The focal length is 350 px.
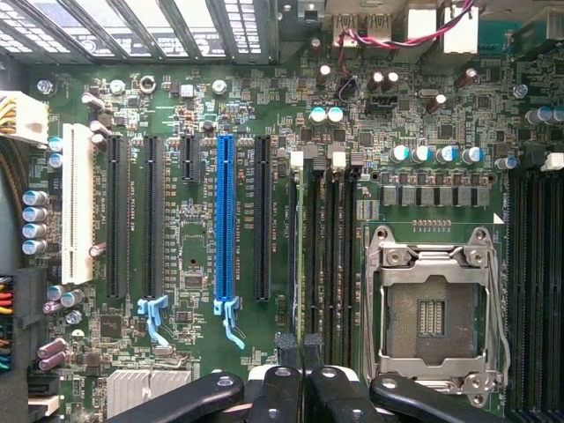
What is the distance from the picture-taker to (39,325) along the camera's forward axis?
19.0cm

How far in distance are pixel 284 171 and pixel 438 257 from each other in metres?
0.099

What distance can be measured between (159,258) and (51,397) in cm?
10.3

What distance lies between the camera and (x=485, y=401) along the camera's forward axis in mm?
196

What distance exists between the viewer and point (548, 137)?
0.649 feet

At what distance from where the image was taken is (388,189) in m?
0.194

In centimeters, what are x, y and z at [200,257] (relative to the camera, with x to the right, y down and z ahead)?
(-4.6, 2.4, 19.9)

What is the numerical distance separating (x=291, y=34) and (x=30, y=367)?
0.239 meters

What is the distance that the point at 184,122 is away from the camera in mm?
199

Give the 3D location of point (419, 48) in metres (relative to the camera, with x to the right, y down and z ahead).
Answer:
(0.072, -0.087, 0.180)

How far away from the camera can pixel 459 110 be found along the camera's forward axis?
0.198 meters

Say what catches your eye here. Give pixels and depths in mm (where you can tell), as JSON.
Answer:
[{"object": "socket", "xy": [436, 304], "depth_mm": 196}, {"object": "ram", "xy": [295, 256]}]

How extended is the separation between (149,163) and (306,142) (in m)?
0.089

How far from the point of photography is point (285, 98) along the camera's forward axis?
198mm

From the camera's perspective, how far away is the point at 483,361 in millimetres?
194
